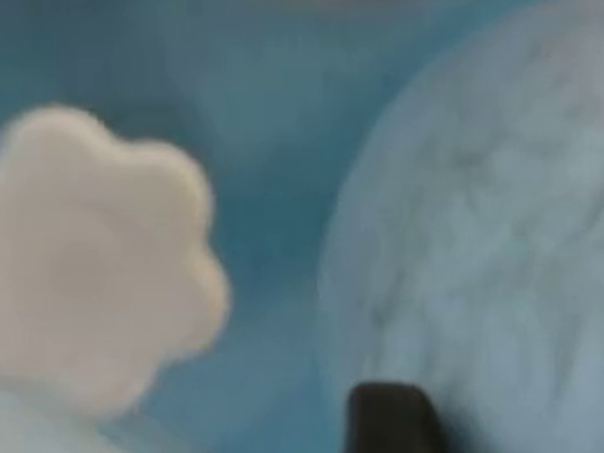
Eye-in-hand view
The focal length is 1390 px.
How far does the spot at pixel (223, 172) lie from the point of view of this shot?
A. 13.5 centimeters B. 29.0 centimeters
B

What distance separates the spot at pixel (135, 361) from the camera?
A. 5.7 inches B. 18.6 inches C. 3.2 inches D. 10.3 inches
A

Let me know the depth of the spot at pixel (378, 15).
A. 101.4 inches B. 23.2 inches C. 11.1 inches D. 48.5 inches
C

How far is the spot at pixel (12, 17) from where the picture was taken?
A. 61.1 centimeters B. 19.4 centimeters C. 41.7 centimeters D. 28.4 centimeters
D

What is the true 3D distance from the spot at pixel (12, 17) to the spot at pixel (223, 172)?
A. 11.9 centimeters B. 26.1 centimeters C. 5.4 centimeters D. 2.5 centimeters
C

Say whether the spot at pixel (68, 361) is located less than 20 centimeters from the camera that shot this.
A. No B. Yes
B

